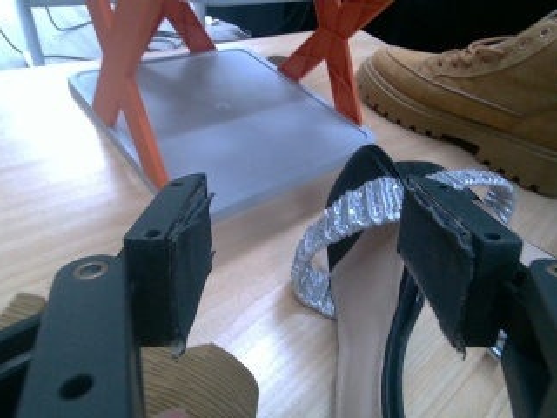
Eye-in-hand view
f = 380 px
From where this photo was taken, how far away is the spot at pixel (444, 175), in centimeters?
32.2 centimetres

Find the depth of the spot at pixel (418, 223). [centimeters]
9.8 centimetres

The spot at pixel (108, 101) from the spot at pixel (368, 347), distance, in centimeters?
27.4 centimetres

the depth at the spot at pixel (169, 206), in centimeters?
8.8 centimetres

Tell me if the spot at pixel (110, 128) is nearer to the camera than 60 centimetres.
yes

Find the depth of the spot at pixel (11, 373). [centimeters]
6.5 centimetres

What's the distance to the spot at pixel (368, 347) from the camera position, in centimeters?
21.5 centimetres

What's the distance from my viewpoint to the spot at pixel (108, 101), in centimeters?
31.4 centimetres

